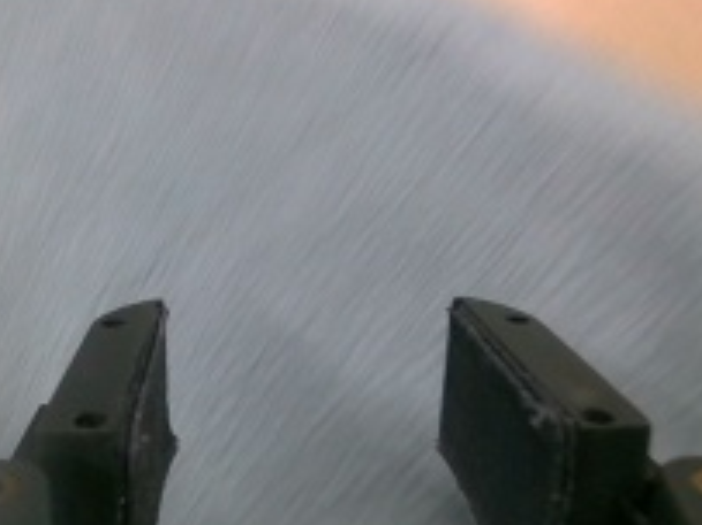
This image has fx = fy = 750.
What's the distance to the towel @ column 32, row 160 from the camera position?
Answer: roughly 18.7 cm
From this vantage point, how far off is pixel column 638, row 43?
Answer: roughly 18.4 cm
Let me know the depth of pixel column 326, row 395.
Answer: roughly 14.7 cm
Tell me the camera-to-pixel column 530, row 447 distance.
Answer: roughly 7.9 cm
